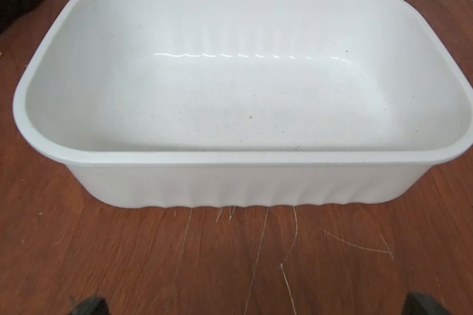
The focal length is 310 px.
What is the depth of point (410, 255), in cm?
17.9
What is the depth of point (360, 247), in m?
0.180
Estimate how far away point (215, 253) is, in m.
0.172
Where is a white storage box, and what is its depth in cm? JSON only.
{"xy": [204, 89], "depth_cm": 25.2}
